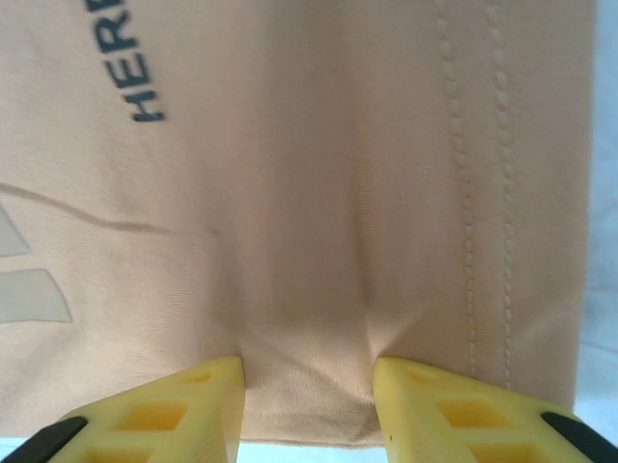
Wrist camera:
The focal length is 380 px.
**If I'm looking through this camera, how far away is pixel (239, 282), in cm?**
8.7

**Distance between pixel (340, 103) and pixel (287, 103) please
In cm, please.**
1.0

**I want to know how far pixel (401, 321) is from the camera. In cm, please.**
8.3

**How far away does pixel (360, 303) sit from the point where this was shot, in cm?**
8.4

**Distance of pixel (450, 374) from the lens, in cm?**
7.7

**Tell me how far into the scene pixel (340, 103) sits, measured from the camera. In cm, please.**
6.9

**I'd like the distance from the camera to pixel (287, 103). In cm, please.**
7.0

